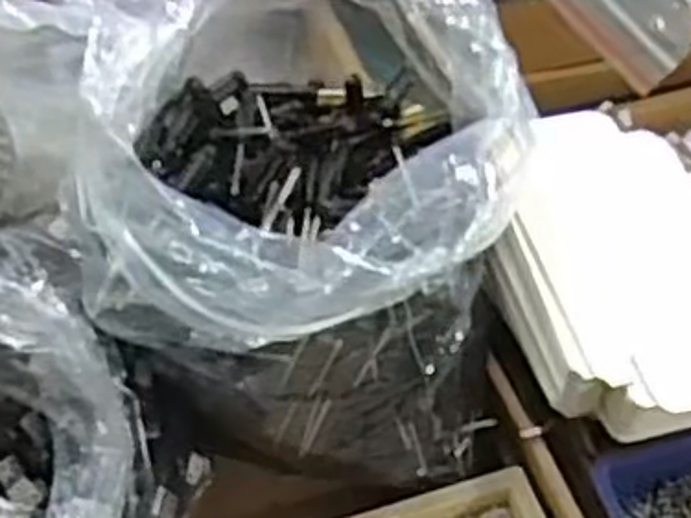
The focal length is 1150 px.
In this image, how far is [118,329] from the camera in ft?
1.704

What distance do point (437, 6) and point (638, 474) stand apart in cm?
24.3

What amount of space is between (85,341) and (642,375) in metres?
0.246

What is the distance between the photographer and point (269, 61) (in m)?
0.798

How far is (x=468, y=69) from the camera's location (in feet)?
1.732

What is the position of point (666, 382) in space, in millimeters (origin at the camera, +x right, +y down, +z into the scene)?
(141, 54, 498)

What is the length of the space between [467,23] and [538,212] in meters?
0.094

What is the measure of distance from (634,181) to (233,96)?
0.218m

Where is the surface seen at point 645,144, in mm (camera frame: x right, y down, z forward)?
(151, -57, 577)

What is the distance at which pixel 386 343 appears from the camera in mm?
503

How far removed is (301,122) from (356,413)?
17.6cm

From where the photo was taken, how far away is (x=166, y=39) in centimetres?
51.8

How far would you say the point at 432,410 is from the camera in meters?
0.549

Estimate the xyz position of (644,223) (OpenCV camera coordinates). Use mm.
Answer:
(142, -16, 546)

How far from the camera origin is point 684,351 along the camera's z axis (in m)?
0.508

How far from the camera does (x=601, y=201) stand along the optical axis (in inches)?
21.66

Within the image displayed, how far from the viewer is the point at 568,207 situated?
0.546 metres
